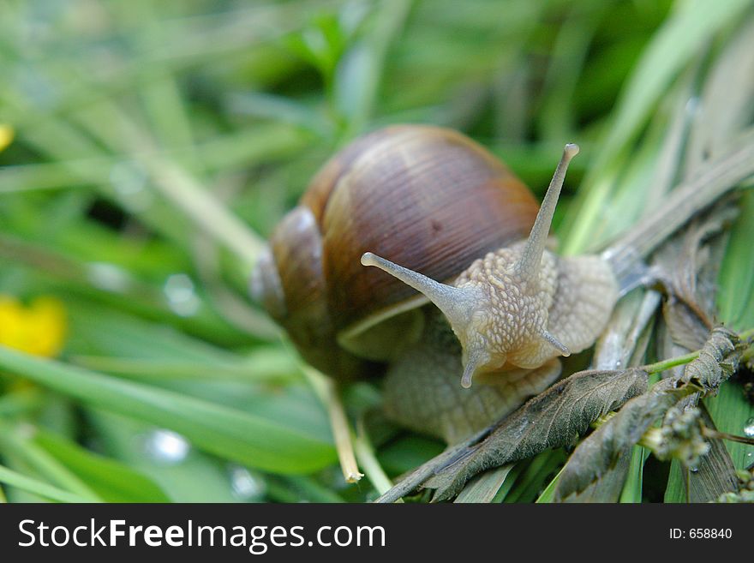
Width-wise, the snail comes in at 0.034 m.
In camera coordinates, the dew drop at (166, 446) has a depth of 0.139 m.
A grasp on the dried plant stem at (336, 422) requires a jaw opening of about 0.002 m.
